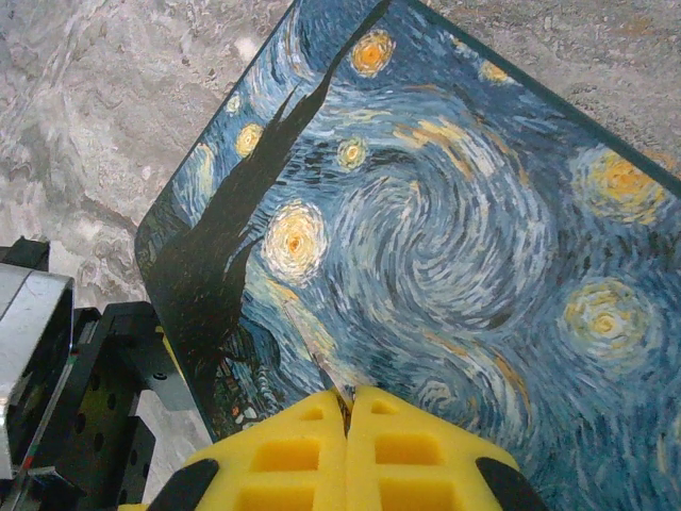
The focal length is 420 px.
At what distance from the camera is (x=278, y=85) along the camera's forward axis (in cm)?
12.8

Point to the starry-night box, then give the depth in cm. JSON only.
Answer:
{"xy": [425, 214], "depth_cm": 9.8}

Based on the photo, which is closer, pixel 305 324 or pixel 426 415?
pixel 426 415

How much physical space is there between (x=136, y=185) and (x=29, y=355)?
23.2 cm

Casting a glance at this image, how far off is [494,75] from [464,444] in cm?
7.8

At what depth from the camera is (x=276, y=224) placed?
12.2cm

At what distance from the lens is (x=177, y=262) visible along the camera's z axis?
14.2 cm

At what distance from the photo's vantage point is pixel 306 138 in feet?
0.392

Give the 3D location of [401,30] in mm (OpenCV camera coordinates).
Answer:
(15, -58, 107)

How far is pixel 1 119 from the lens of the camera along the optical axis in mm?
467

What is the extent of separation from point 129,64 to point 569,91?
324 millimetres

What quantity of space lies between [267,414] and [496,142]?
89mm

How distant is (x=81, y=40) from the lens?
382 mm

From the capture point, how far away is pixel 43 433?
0.133 meters

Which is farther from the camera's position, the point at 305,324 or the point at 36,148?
the point at 36,148

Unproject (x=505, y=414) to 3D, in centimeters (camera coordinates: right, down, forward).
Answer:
(3.3, 3.2, 8.3)

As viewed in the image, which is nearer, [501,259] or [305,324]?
[501,259]

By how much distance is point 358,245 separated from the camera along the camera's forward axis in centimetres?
10.6

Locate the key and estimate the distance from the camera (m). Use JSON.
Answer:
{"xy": [328, 374], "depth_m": 0.106}
